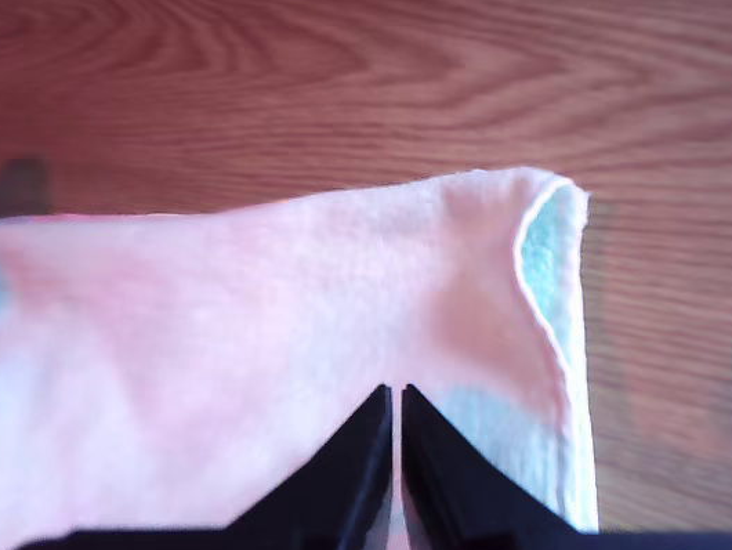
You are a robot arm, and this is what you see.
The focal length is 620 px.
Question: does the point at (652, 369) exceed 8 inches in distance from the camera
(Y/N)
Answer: N

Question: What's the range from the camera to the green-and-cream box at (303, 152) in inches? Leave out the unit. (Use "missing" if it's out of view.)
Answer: missing

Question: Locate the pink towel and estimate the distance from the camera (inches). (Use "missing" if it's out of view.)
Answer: (241, 313), 7.4 inches

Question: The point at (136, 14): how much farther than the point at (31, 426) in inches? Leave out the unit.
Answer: 3.4

